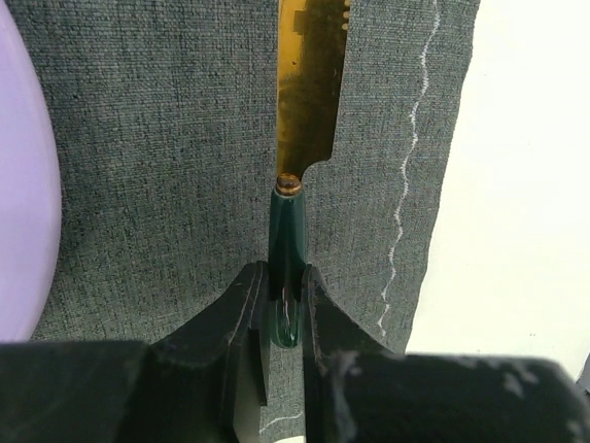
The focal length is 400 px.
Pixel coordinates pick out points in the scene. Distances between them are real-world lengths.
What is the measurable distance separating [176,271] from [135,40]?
7.7 cm

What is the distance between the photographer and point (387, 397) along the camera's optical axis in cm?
3.1

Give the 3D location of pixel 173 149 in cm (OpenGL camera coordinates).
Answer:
(-3.9, 2.3, -12.9)

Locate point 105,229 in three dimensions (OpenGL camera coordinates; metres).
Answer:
(-0.061, -0.002, -0.129)

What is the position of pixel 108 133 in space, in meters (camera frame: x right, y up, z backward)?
(-0.055, 0.026, -0.119)

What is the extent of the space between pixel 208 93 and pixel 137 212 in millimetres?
45

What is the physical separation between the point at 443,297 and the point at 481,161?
0.265 feet

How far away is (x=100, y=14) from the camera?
10.6 cm

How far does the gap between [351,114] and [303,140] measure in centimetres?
4.5

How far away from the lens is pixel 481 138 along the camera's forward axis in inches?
7.48

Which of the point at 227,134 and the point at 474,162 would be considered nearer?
the point at 227,134

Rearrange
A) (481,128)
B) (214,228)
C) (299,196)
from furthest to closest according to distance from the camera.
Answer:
(481,128) → (214,228) → (299,196)

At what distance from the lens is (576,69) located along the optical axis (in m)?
0.201

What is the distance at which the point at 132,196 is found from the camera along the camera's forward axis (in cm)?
12.9

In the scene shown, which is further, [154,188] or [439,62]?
[439,62]

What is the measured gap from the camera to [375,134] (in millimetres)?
161

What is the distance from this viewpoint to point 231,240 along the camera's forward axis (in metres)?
0.152

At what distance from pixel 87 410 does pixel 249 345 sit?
5.8cm

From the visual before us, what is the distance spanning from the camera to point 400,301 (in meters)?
0.212

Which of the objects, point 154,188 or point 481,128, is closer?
point 154,188

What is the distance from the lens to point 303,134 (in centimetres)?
11.4

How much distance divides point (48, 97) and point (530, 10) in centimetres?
18.8

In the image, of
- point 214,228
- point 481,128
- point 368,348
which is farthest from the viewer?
point 481,128
